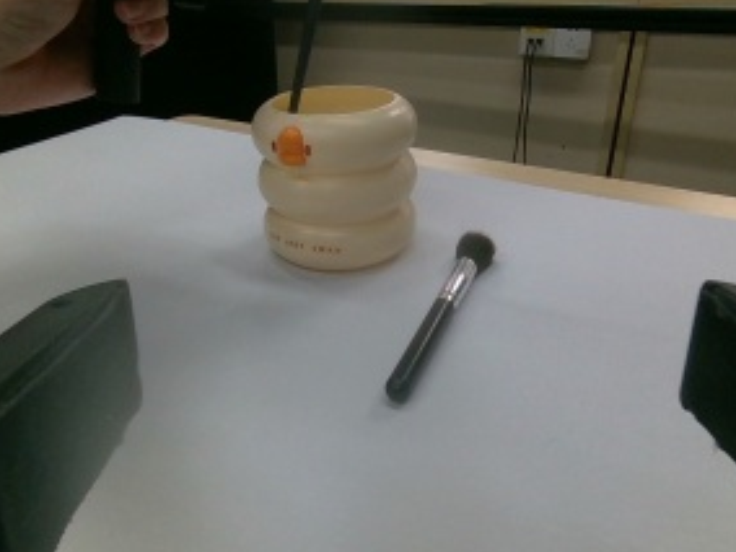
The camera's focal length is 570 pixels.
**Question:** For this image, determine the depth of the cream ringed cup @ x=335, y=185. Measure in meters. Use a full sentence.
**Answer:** The cream ringed cup @ x=335, y=185 has a depth from the camera of 0.326 m.

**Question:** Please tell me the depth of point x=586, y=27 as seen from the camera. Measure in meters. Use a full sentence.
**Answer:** Measured from the camera, point x=586, y=27 is 1.065 m away.

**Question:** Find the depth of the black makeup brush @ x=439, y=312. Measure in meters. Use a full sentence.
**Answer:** Along the camera's viewing axis, the black makeup brush @ x=439, y=312 is 0.300 m out.

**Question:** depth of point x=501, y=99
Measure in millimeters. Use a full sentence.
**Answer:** Relative to the camera, point x=501, y=99 sits at a depth of 1551 mm.

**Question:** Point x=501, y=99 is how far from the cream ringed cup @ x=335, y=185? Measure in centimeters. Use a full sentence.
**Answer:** The distance from the cream ringed cup @ x=335, y=185 to point x=501, y=99 is 135.7 cm.

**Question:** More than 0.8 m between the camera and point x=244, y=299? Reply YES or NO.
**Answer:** NO.

